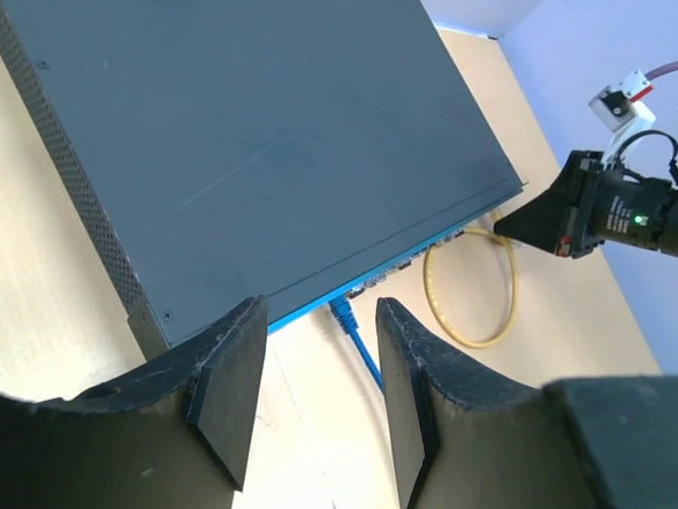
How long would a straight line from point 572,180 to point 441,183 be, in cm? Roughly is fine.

12 cm

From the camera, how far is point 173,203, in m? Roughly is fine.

0.26 m

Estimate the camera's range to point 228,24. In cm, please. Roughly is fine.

33 cm

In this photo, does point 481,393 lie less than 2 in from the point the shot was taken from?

no

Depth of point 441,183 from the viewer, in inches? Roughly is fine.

17 in

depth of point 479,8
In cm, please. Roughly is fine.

65 cm

